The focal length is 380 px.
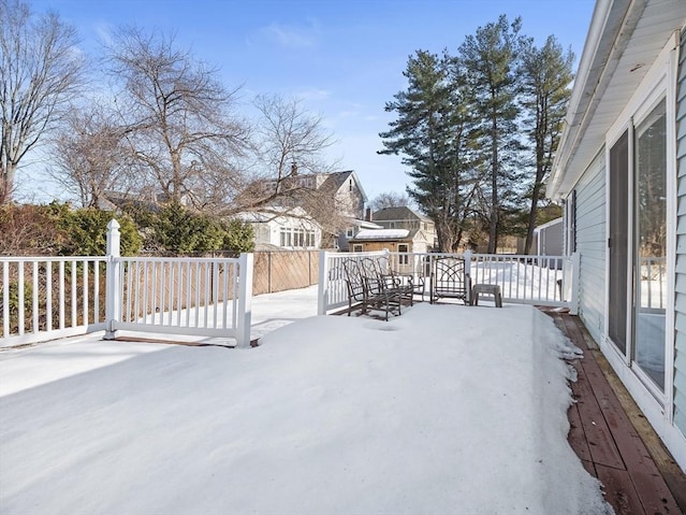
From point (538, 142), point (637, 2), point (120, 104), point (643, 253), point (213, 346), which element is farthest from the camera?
point (538, 142)

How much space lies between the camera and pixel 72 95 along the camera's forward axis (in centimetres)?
1322

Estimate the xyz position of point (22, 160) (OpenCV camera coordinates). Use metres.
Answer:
(-11.13, -3.35, 13.26)

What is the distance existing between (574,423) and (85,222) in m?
7.04

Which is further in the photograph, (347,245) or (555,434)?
(347,245)

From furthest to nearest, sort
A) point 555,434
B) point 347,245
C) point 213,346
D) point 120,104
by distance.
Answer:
1. point 347,245
2. point 120,104
3. point 213,346
4. point 555,434

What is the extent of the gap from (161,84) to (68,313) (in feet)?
19.7

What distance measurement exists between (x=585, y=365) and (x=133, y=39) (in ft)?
36.1

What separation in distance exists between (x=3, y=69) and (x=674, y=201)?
18631 mm

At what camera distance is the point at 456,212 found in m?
23.2

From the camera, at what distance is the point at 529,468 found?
5.87 ft

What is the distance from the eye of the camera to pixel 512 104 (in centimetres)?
2139

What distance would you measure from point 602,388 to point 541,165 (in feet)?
69.8

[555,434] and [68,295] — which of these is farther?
[68,295]

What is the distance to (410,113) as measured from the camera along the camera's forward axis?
2256 centimetres

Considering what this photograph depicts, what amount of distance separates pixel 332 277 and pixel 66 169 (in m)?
8.34

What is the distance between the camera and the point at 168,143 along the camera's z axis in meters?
9.01

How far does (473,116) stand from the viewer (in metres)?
21.8

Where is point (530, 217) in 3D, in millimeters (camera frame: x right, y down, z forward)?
(10836, -2292, 22033)

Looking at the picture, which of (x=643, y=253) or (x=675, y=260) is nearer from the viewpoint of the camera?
(x=675, y=260)

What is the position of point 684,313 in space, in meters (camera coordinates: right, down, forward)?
(1.67, 0.27, 1.87)

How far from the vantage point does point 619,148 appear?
3321mm

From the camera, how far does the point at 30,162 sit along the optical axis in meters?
13.0
